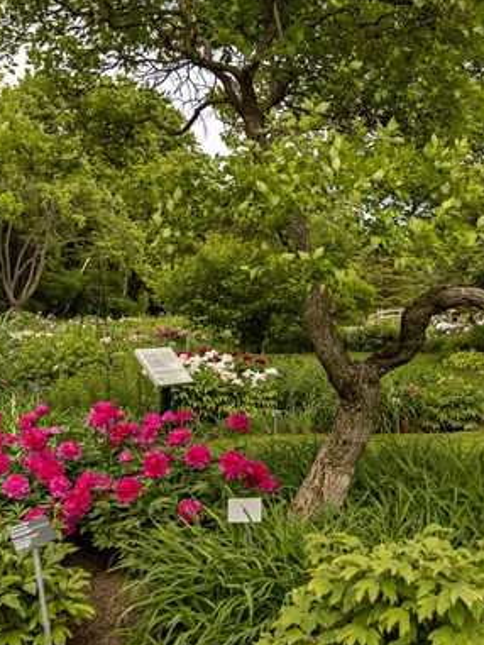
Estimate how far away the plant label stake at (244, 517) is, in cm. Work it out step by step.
Edges: (251, 497), (251, 545)
True size ≈ 21.6 cm
Apparent size = 545 − 497 = 48 px
Focal length ≈ 630 px
Depth = focal length × true size / apparent size = 630 × 21.6 / 48 = 283.5 cm
